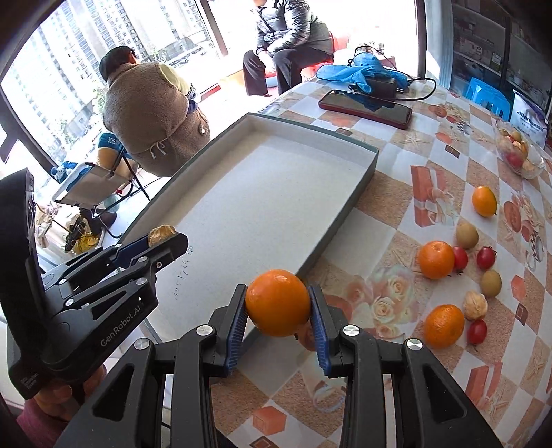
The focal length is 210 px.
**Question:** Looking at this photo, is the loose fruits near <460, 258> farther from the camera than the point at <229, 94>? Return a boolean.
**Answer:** False

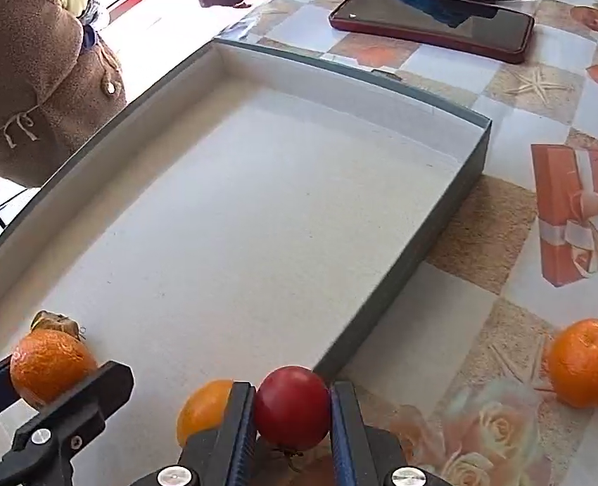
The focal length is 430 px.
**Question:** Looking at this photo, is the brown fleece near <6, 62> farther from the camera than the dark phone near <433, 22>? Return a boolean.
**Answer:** True

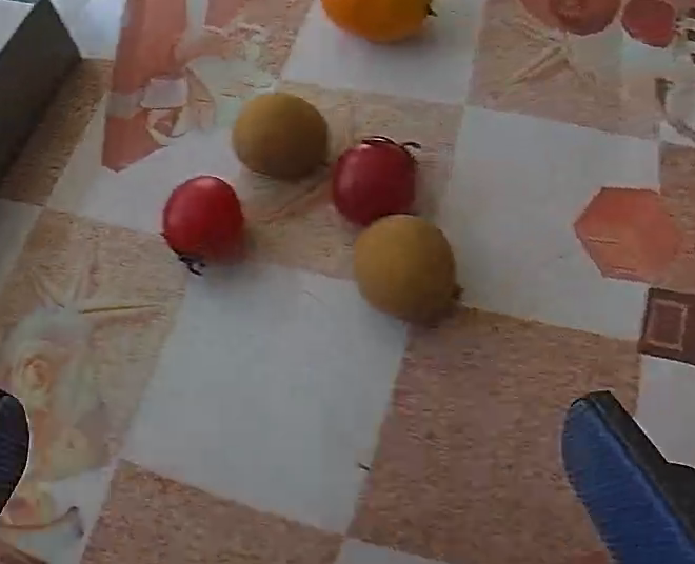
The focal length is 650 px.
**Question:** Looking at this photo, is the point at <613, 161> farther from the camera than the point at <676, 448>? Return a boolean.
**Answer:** True

